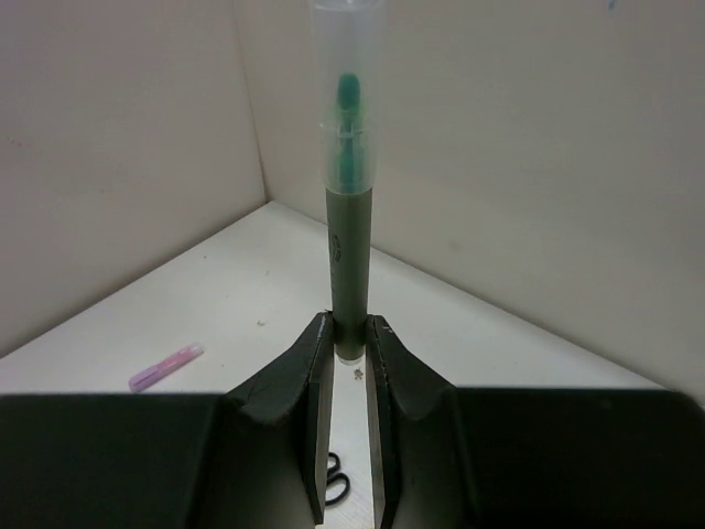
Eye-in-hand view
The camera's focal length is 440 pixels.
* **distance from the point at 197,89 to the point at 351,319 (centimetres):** 79.9
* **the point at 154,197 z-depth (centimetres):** 82.4
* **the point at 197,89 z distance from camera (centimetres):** 80.0
